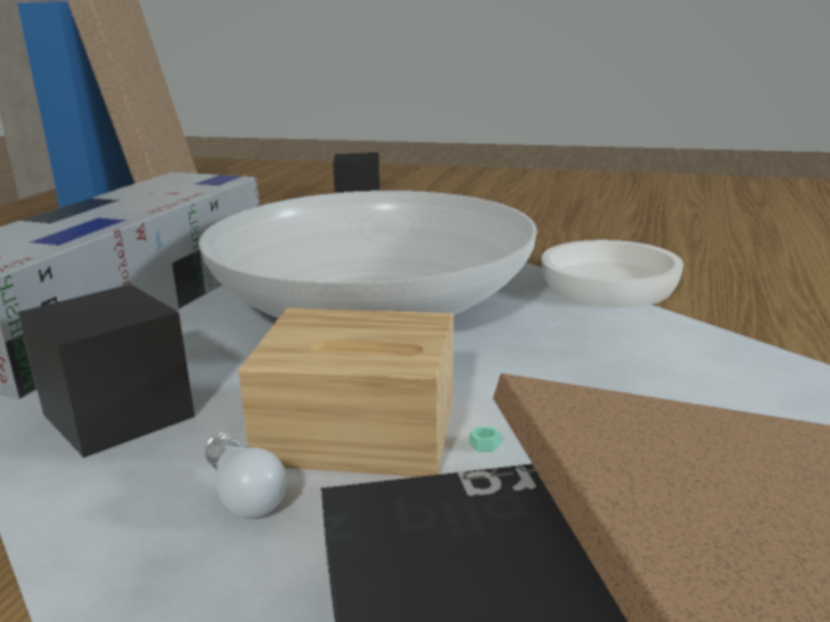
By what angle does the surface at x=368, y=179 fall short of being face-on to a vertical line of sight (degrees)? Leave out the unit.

90

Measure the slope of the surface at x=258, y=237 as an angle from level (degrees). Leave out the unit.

53

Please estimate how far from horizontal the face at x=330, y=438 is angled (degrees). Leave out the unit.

90

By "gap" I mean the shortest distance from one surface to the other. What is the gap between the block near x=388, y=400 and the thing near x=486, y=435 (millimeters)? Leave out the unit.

9

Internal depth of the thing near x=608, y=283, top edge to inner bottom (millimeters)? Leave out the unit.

11

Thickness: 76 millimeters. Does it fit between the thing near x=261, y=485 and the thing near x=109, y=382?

No.

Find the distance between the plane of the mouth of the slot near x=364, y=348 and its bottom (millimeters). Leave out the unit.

4

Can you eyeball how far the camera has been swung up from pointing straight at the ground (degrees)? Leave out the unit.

69

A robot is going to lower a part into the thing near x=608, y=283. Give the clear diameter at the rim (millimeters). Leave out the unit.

65

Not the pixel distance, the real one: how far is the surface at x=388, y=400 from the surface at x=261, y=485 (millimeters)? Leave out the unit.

49

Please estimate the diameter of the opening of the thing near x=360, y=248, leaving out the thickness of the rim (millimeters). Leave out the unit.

164

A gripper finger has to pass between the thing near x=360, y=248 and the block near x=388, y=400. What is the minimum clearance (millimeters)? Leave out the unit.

15

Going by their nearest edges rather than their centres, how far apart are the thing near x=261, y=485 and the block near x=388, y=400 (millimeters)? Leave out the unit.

4

